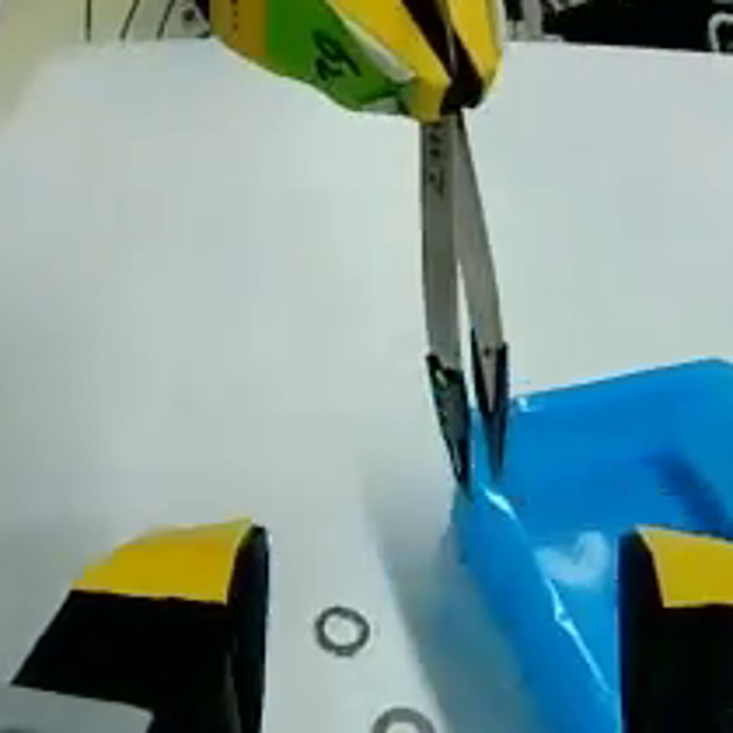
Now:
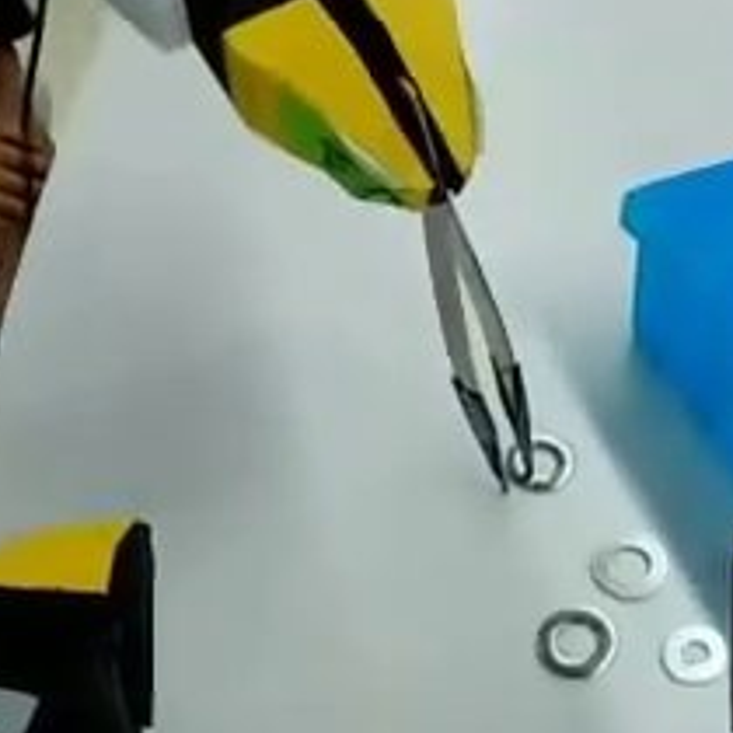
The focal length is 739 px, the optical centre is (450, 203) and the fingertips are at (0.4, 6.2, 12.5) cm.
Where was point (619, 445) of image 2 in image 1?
[415, 629]
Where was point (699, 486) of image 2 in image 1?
[483, 677]
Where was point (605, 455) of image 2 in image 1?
[401, 634]
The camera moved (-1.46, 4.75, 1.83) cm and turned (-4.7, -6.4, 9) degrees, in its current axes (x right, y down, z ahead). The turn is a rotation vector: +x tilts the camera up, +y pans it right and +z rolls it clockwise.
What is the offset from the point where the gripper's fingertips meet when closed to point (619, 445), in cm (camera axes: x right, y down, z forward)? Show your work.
In image 1: (415, 629)
Lens distortion: too large to triangulate
Depth by eye ≈ 20.4 cm
Right of the camera ≈ 4.9 cm
Down from the camera ≈ 7.1 cm
Offset = (right, down, depth) − fingertips = (4.9, 7.1, 20.4) − (0.4, 6.2, 12.5) = (4.5, 0.9, 7.9) cm
If I closed now, would that point be between the fingertips? no
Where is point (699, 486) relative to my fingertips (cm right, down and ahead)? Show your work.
In image 1: (483, 677)
Lens distortion: too large to triangulate
Depth by eye ≈ 18.8 cm
Right of the camera ≈ 7.0 cm
Down from the camera ≈ 7.9 cm
Offset = (right, down, depth) − fingertips = (7.0, 7.9, 18.8) − (0.4, 6.2, 12.5) = (6.6, 1.7, 6.3) cm
If I closed now, would that point be between the fingertips? no
